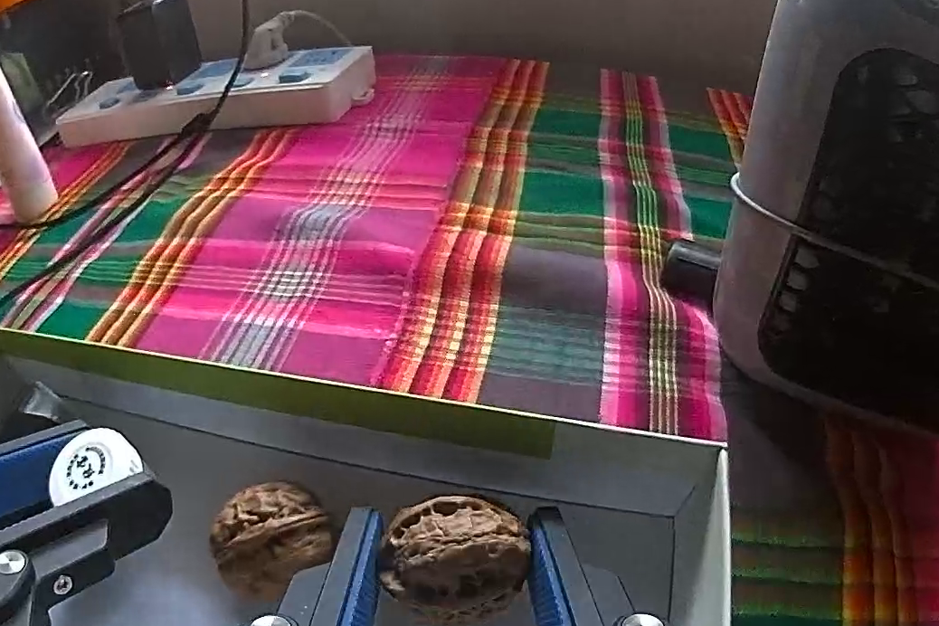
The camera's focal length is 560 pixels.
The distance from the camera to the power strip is 27.5 centimeters.
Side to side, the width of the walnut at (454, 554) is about 2.9 centimeters.
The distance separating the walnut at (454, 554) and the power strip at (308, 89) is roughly 27.4 centimeters.
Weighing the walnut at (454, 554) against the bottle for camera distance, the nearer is the walnut.
